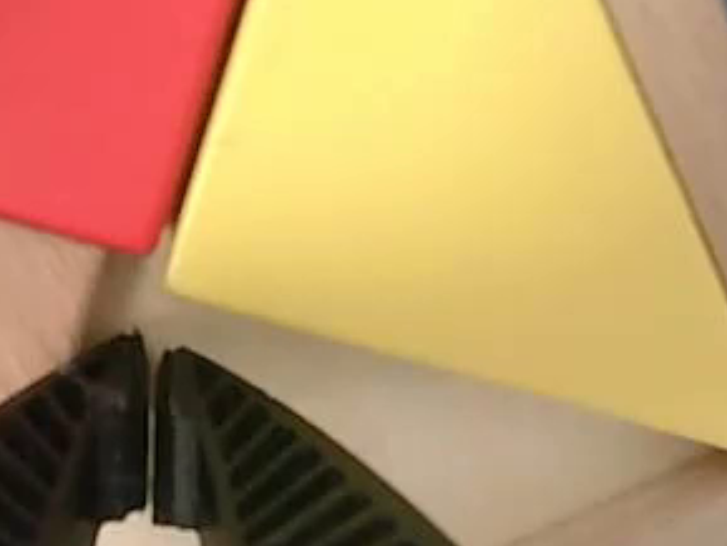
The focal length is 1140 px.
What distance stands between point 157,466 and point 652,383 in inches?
2.11

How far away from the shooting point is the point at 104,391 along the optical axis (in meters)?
0.112

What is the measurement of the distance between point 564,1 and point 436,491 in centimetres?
6.0

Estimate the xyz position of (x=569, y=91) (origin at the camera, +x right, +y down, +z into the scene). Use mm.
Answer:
(20, -18, 115)

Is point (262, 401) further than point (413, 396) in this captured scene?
No

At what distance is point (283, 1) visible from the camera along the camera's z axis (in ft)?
0.352

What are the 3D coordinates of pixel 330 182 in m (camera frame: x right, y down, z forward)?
(-0.003, -0.009, 0.115)

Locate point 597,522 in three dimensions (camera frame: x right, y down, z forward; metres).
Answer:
(0.027, 0.029, 0.141)

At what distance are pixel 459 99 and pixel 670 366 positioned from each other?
0.038 m

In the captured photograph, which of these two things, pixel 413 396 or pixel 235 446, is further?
pixel 413 396

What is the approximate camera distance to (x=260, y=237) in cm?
11.6

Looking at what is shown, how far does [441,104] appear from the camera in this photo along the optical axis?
11.4 cm

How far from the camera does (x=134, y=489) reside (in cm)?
11.5

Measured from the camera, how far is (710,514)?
0.137 meters

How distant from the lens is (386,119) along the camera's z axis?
11.4 centimetres

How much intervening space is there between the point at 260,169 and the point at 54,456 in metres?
0.034

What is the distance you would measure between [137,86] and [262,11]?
1.4cm

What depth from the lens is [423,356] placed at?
12.5 cm

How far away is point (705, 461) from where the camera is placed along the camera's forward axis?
0.461ft

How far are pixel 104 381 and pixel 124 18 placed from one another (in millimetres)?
36
